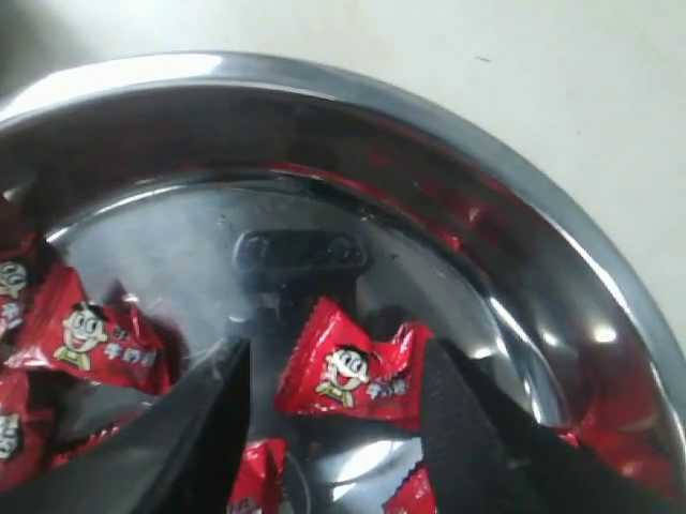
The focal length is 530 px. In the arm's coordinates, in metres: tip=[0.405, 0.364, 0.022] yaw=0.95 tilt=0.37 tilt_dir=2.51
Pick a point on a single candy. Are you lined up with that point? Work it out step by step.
Single candy: pixel (347, 369)
Where the gripper would land: (337, 354)
Offset right in the picture ≈ 0.003 m
Offset up in the picture ≈ -0.004 m
Picture right, in the arm's axes = (cos(yaw), sin(yaw)) = (cos(0.95), sin(0.95)) = (0.582, 0.813)
Picture up, in the arm's axes = (-sin(yaw), cos(yaw)) = (-0.813, 0.582)
Move = offset right × picture right + offset up × picture up = 0.003 × (0.582, 0.813) + (-0.004) × (-0.813, 0.582) = (0.005, 0.000) m
Target = tip + move = (0.405, 0.364) + (0.005, 0.000) = (0.410, 0.364) m
Distance to move = √(0.005² + 0.000²) = 0.005 m
Lined up (within 0.02 m)? 0.005 < 0.02, so yes
